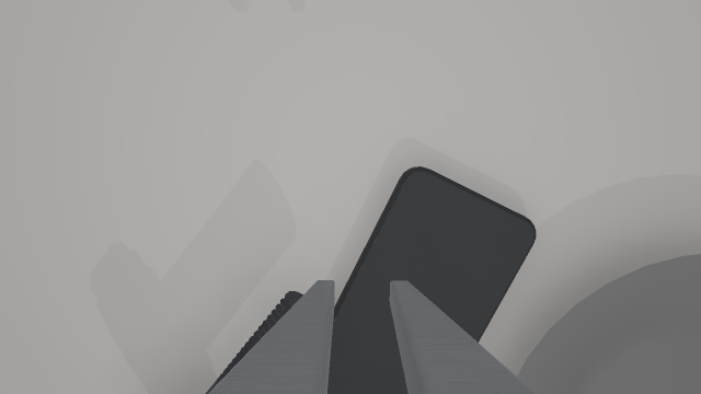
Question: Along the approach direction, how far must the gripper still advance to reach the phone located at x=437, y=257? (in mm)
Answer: Roughly 51 mm

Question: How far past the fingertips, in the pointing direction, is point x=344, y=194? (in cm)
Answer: Roughly 6 cm

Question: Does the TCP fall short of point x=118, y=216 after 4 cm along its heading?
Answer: Yes

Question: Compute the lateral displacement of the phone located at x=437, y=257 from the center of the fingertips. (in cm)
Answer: Right: 4 cm

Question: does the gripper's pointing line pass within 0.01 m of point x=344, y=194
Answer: No

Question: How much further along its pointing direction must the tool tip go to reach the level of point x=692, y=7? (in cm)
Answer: Roughly 6 cm

